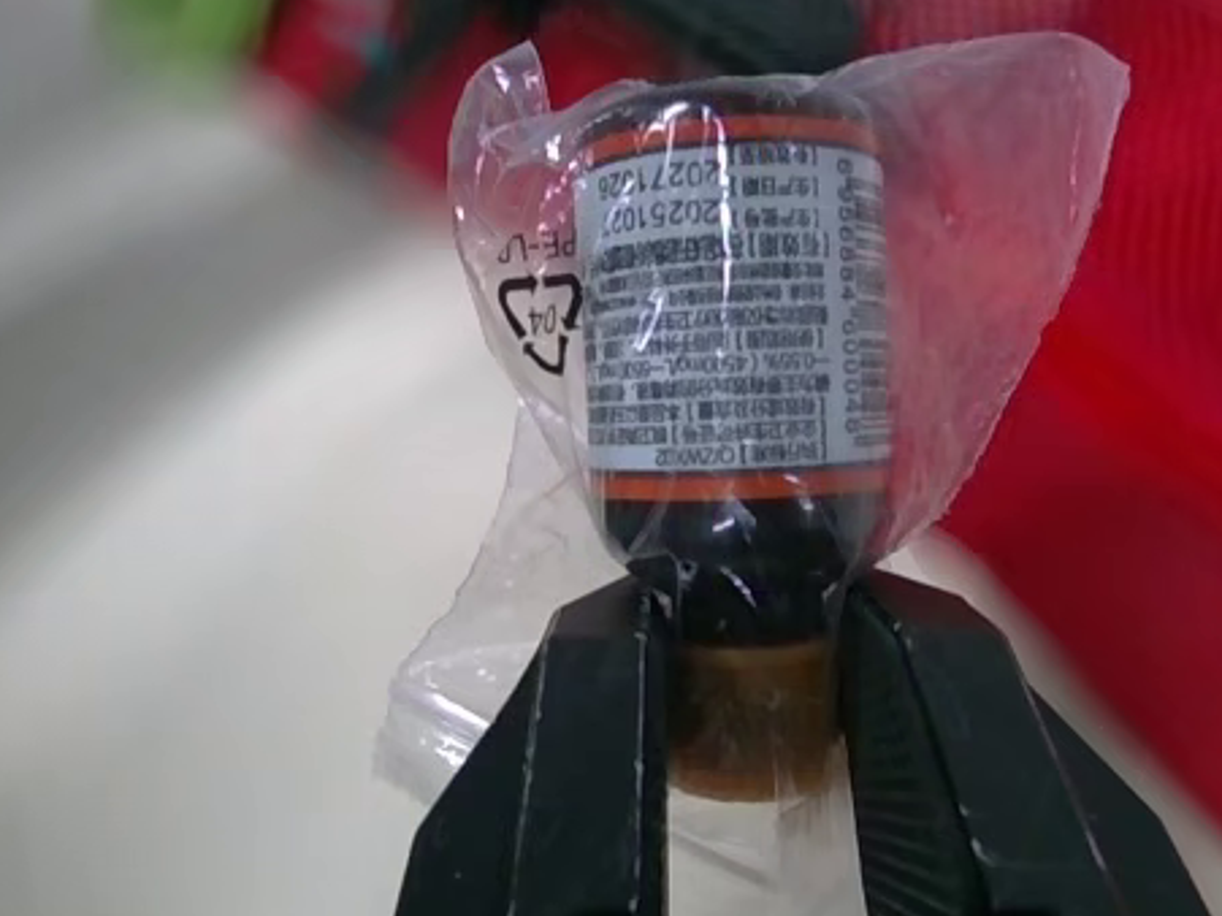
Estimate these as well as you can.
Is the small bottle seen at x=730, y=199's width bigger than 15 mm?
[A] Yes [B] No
A
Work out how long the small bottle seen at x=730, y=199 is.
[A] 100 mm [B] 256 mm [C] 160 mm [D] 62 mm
D
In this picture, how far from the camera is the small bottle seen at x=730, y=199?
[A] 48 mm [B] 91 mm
B
